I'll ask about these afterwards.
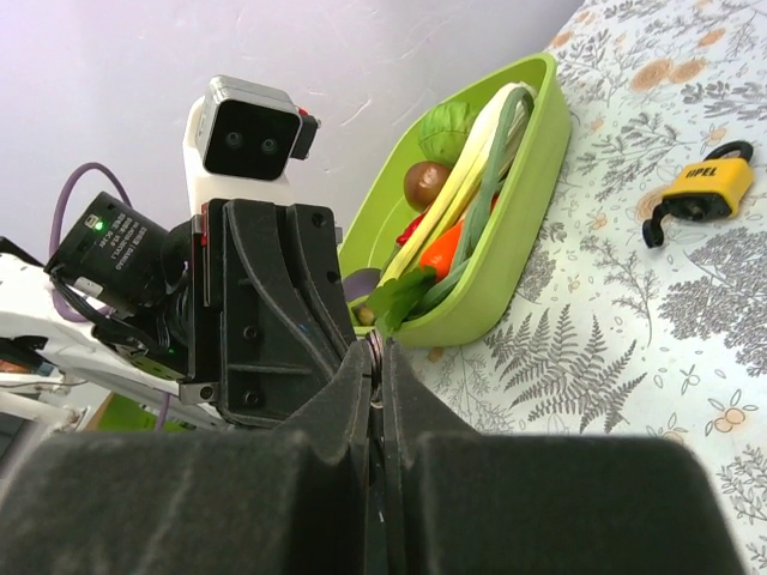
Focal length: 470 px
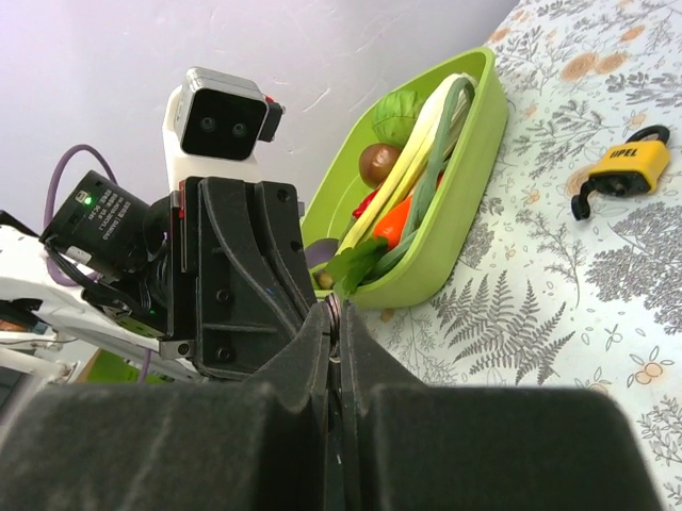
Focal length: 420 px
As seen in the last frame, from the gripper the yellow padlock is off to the right.
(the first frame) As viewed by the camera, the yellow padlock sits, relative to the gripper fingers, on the right.
